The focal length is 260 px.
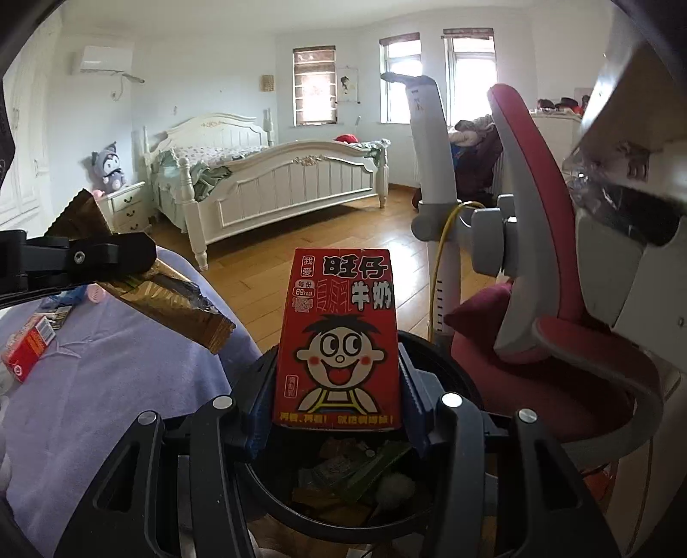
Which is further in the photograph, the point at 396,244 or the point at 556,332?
the point at 396,244

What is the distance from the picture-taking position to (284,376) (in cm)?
9.4

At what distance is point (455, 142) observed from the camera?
1926 millimetres

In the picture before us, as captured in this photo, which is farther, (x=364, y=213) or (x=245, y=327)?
(x=364, y=213)

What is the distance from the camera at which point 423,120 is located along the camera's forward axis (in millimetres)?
386

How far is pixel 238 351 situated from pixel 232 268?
134.5 cm

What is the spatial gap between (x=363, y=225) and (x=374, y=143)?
2.850 feet

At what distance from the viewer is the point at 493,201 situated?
2.233 metres

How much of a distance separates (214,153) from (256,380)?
3.479 m

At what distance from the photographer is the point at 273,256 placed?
1623mm

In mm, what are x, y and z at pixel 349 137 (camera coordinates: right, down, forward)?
(108, -1353, 2132)

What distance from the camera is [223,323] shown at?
4.07 inches

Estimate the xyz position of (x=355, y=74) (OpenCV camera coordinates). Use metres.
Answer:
(0.255, -3.099, 2.919)

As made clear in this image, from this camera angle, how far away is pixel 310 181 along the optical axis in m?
1.881

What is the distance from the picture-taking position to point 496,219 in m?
0.290

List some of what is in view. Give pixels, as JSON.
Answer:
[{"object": "black trash bin", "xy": [434, 356]}]

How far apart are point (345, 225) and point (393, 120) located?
2131mm

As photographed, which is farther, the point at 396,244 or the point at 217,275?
the point at 396,244
